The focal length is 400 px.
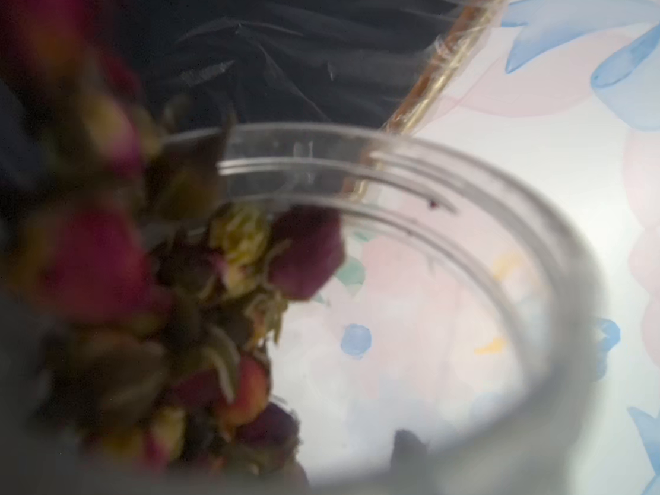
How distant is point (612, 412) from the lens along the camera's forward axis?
0.33 metres

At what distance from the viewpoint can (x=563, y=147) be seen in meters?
0.30

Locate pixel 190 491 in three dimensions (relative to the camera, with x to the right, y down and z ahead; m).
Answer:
(-0.029, 0.046, 0.082)

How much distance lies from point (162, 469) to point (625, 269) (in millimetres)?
336

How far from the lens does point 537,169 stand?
0.31 metres

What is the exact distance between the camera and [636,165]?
299 millimetres

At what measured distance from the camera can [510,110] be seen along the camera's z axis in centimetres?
30.5

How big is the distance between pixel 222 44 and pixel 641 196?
307mm

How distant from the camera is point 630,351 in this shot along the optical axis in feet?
1.06

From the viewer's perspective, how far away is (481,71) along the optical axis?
302 mm

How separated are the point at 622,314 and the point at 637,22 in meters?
0.19

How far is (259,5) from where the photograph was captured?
138mm

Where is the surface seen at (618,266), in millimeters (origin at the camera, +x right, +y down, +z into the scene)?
(210, 12, 314)
